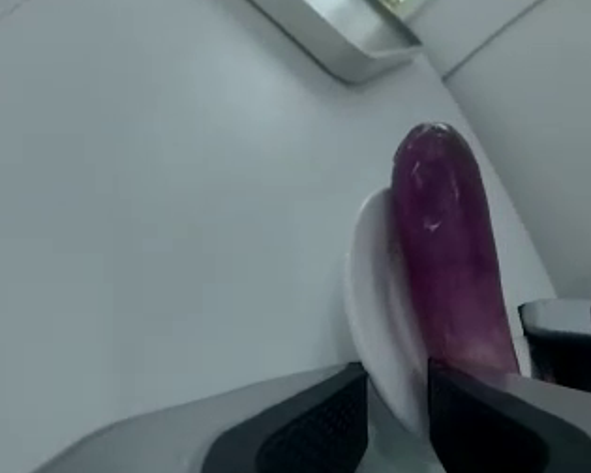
Question: Point <192, 231> vs point <211, 25>, which is nearer the lens?
Answer: point <192, 231>

Question: Is the separation between point <160, 45> and the camera under 8.3 centimeters?
Answer: No

Question: i need the depth for point <483, 342>
(in centimetres) Round it.
Answer: 10

Question: what is distance of point <237, 42> to the camera
(in centimetres) Round it.
Answer: 18

